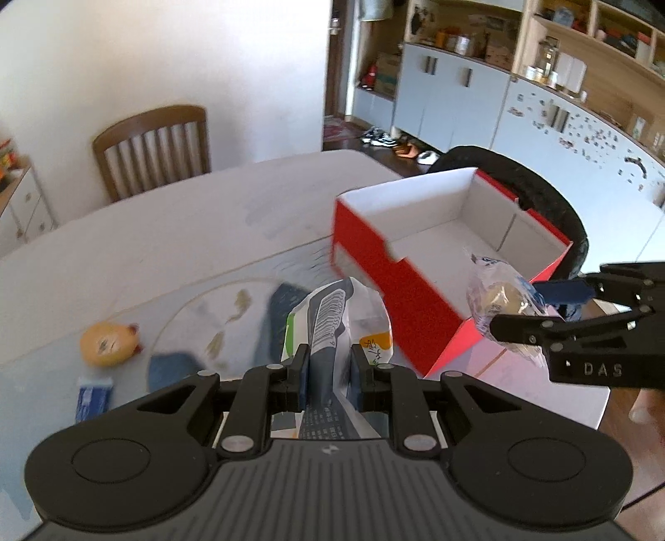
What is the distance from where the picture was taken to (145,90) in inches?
32.08

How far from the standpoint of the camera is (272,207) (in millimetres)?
519

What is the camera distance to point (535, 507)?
0.035 m

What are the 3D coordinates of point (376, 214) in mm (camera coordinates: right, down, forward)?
(60, -86, 405)

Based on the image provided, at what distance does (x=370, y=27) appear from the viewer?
221.4cm

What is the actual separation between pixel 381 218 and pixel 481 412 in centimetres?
36.7

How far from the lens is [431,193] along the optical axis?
0.439m

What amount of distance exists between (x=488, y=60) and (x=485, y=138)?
610mm

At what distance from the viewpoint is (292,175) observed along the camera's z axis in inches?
23.52

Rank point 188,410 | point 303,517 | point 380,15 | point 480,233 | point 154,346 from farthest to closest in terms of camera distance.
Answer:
point 380,15 > point 480,233 > point 154,346 > point 188,410 > point 303,517

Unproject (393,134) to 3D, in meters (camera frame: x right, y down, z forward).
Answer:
(0.550, -1.292, 2.539)

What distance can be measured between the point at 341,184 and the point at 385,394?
0.543 meters

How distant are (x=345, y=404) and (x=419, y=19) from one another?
279.7 centimetres

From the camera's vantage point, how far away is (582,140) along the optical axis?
1.205 meters

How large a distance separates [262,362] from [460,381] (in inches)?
10.55

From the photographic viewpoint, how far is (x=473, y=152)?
75.6 cm

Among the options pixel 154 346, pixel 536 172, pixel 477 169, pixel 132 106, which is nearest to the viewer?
pixel 154 346

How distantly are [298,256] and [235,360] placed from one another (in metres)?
0.179

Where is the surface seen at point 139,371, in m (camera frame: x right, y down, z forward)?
(-0.216, 0.103, 0.294)

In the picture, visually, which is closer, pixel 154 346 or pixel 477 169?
pixel 154 346

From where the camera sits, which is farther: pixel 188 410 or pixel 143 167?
pixel 143 167

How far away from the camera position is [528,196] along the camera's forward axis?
627 millimetres

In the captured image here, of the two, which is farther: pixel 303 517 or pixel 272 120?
pixel 272 120
